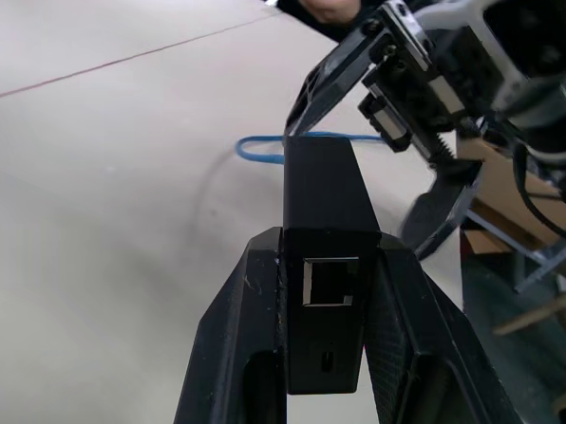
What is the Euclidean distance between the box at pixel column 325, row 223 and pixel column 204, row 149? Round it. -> 23 cm
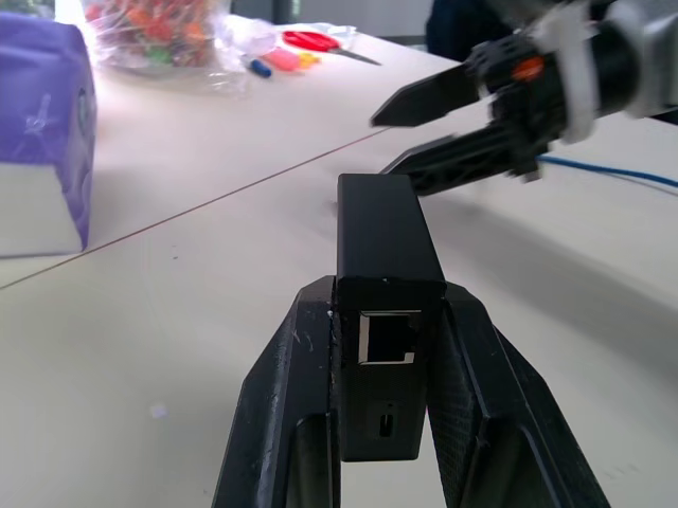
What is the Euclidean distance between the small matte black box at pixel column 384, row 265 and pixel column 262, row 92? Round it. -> 40 cm
